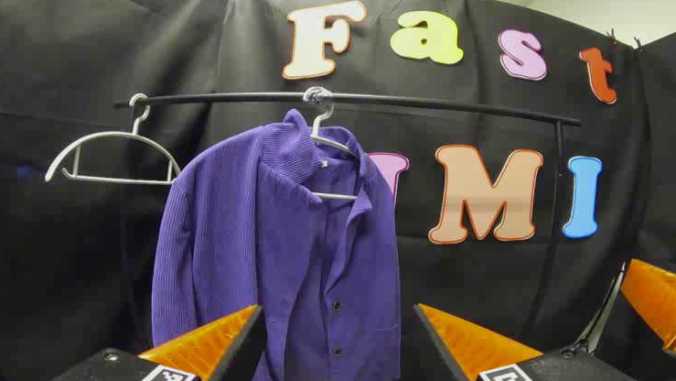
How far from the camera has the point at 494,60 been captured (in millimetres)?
725

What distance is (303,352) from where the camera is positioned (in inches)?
18.76

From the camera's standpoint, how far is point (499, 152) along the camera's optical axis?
71.5 cm

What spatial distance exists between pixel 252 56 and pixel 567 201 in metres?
1.099

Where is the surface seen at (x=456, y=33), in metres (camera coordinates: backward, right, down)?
(-0.741, 0.376, -0.554)

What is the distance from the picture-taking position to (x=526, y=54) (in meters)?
0.713

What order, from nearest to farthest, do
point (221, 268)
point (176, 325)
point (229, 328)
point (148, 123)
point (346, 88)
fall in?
point (229, 328), point (176, 325), point (221, 268), point (148, 123), point (346, 88)

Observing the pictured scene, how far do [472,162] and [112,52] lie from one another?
37.94 inches

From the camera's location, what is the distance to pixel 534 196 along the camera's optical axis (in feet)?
2.328

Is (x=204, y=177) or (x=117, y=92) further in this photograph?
(x=117, y=92)

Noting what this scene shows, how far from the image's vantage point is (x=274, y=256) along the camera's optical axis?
1.302 feet

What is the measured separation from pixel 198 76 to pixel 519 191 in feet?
3.346

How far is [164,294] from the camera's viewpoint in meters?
0.282

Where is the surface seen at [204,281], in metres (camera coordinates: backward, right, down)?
(-0.330, -0.169, 0.134)

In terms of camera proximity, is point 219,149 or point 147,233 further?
point 147,233

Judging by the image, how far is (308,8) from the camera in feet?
2.623

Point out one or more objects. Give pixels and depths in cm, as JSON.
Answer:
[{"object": "rail", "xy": [394, 103], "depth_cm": 43.8}, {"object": "purple shirt", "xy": [284, 254], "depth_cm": 40.0}]

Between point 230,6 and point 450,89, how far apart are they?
846 millimetres
